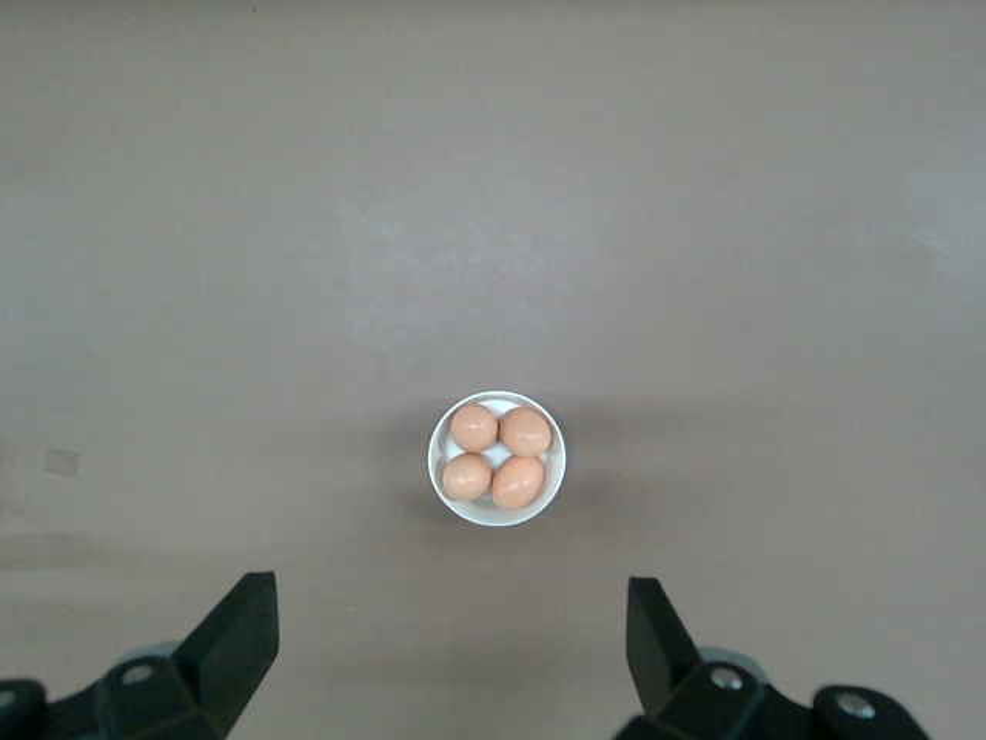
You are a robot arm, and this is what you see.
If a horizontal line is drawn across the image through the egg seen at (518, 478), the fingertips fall below it.
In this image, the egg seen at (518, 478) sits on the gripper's right.
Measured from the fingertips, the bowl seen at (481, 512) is 37 cm away.
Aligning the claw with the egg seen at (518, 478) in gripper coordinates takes 3 cm right and 7 cm down.
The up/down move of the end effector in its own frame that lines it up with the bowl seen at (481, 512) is 11 cm down.
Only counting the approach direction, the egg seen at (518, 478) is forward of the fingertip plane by 35 cm.
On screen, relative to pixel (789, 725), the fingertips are higher.
